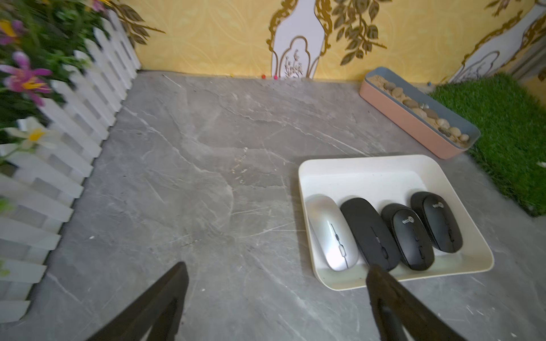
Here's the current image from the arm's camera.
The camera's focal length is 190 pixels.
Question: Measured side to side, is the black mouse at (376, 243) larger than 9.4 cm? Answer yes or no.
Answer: no

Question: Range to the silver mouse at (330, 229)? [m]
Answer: 0.298 m

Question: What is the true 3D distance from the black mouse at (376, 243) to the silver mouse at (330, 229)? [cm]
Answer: 7.1 cm

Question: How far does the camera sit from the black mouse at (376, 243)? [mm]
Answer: 293 mm

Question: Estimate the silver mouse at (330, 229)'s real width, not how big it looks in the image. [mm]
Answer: 55 mm

